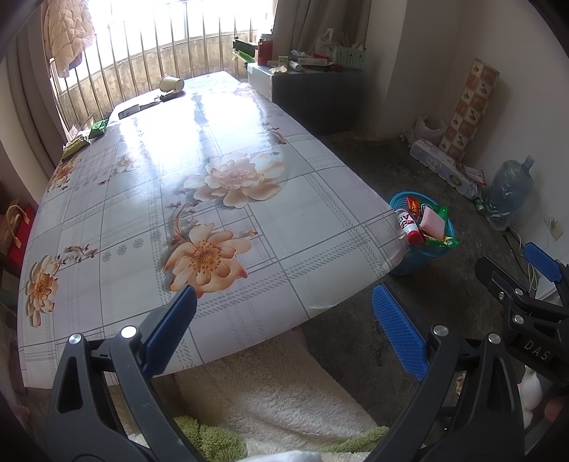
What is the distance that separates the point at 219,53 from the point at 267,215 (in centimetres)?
222.3

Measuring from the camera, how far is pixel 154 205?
245 mm

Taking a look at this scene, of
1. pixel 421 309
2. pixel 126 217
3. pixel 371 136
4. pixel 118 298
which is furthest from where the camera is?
pixel 371 136

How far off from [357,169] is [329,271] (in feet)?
3.19

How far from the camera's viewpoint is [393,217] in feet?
0.80

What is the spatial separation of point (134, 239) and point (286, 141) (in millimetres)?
261

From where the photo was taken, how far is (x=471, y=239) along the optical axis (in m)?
0.82

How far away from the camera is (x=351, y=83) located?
0.98 meters

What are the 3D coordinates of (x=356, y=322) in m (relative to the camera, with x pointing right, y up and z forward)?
(0.223, -0.286, 0.619)

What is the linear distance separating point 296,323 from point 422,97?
63.48 inches

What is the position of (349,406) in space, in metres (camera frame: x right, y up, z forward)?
(0.071, -0.195, 0.179)

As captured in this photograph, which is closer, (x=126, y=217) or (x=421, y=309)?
(x=126, y=217)

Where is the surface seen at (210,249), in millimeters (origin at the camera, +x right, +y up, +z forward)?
(-74, -19, 212)

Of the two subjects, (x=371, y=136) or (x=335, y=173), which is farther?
(x=371, y=136)

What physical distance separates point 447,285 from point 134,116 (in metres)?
1.21

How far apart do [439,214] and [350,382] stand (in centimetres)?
60.0

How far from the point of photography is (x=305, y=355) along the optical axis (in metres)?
0.23

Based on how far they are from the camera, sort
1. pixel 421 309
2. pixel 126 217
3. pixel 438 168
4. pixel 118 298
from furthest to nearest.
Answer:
pixel 438 168 > pixel 421 309 > pixel 126 217 > pixel 118 298

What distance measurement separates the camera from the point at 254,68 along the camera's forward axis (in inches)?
36.06

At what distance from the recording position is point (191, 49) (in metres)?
1.40

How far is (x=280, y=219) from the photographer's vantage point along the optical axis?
0.24m

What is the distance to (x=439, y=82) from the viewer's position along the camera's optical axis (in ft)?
3.22

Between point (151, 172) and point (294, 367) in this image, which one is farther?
point (151, 172)
